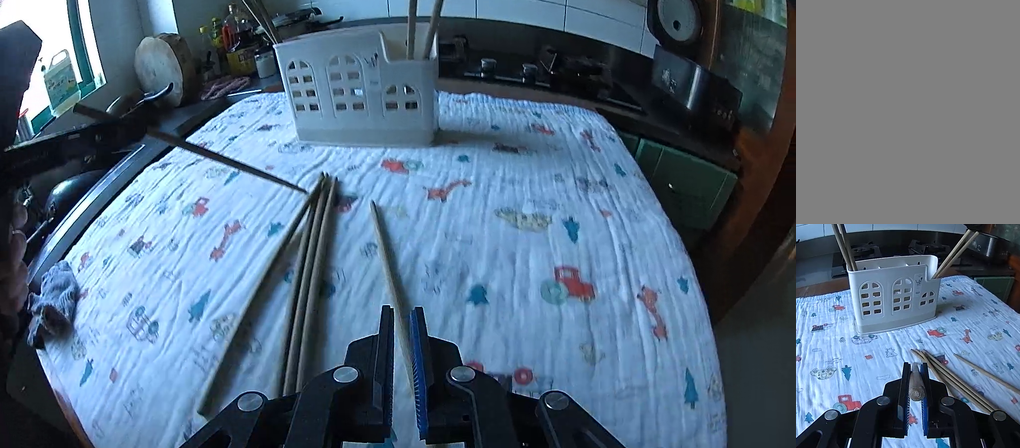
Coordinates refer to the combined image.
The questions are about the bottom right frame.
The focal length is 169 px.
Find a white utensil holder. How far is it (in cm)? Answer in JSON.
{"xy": [894, 292], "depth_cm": 32.0}
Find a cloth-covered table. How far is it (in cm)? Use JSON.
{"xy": [805, 356], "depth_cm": 28.3}
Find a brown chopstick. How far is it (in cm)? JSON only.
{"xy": [915, 384], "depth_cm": 9.5}
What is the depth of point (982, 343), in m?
0.354
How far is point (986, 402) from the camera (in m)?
0.237
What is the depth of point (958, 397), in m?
0.248
